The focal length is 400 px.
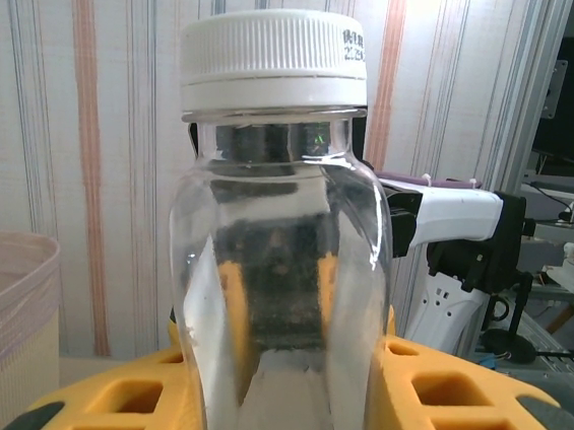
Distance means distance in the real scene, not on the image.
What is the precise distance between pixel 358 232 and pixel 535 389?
39 millimetres

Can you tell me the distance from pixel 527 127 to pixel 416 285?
364 millimetres

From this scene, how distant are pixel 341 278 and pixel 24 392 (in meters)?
0.51

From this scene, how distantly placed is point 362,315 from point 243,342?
22 mm

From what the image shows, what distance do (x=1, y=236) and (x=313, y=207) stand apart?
0.66 m

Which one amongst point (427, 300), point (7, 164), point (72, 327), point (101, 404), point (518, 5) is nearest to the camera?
point (101, 404)

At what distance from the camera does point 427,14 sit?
26.28 inches

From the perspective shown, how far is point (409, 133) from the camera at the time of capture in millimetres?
729

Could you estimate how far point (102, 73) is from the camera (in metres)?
0.68

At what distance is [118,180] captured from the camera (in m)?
0.73

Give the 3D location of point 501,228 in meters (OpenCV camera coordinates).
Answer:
(0.234, 0.015, 0.433)

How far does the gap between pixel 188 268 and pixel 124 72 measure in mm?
706

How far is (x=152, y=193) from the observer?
0.74 meters

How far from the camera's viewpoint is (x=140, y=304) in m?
0.81

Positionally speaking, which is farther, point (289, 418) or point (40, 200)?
point (40, 200)

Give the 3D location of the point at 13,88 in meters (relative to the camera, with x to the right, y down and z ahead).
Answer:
(-0.480, -0.222, 0.676)

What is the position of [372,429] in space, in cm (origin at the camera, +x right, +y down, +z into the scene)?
(1.6, 4.0, 7.4)

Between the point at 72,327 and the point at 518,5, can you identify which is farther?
the point at 72,327

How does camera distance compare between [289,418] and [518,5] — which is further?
[518,5]

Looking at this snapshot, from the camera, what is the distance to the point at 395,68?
27.28 inches

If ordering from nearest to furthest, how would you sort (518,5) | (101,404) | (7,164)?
1. (101,404)
2. (518,5)
3. (7,164)

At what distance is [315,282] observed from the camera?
7.2 cm

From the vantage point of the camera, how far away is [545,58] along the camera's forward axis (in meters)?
0.68
